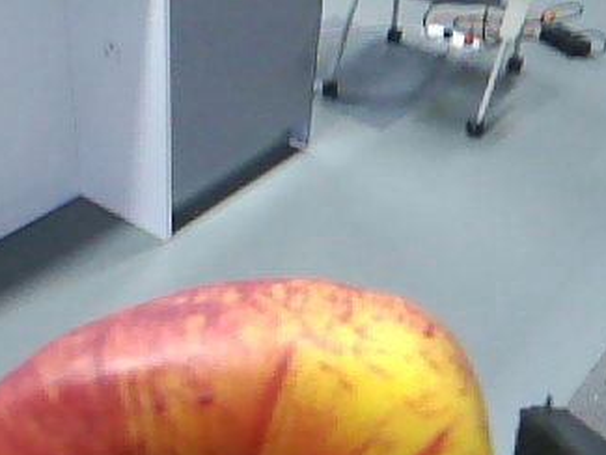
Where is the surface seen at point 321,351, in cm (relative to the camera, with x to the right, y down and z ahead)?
(0.2, 1.3, 9.4)

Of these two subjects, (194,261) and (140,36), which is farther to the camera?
(194,261)

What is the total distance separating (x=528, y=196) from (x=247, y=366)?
8.448 ft

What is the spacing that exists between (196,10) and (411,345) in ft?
6.644

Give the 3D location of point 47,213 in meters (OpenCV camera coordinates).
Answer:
(-0.662, -0.036, 2.356)

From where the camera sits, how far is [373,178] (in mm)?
2610

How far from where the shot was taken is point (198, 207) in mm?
2377

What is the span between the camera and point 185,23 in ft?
6.671

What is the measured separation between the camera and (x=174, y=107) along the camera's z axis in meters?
2.117

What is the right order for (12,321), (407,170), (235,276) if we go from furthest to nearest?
(407,170)
(235,276)
(12,321)

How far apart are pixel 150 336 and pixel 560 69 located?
11.033 feet

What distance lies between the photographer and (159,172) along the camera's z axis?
220.7cm

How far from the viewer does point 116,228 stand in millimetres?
2325

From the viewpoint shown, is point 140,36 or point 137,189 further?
point 137,189

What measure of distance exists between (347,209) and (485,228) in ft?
1.191

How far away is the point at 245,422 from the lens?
0.292 ft

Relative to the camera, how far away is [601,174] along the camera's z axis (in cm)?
270.9

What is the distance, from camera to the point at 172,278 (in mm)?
2165

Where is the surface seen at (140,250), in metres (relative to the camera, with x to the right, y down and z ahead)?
(-0.401, 0.058, 2.252)

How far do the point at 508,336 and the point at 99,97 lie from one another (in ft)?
3.637

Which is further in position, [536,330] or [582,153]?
[582,153]

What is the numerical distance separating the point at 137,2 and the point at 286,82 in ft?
1.971

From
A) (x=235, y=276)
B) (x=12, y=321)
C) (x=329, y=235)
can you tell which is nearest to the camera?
(x=12, y=321)
